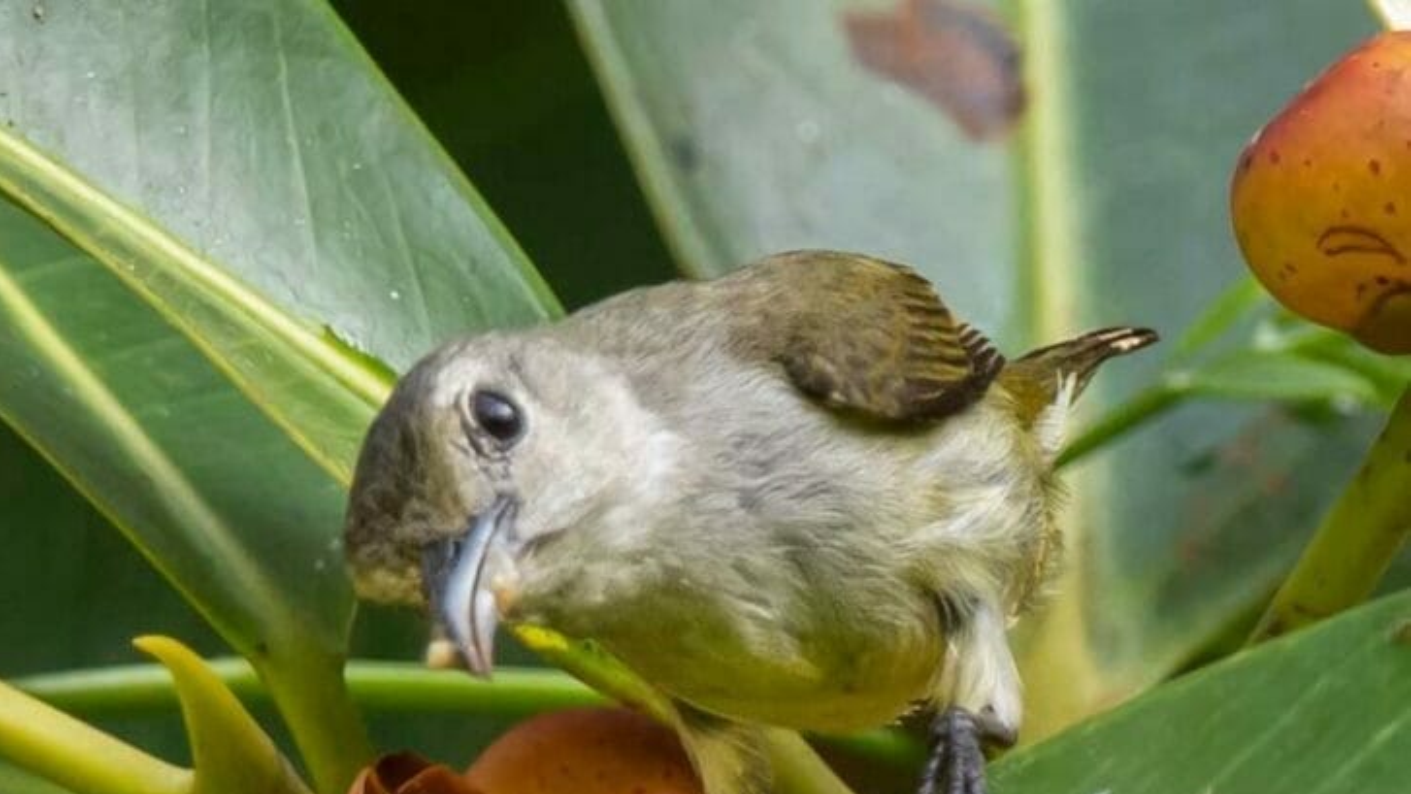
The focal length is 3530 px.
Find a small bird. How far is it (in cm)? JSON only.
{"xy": [736, 530], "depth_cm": 30.7}
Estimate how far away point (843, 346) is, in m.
0.323
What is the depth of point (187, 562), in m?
0.277
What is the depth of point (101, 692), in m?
0.300
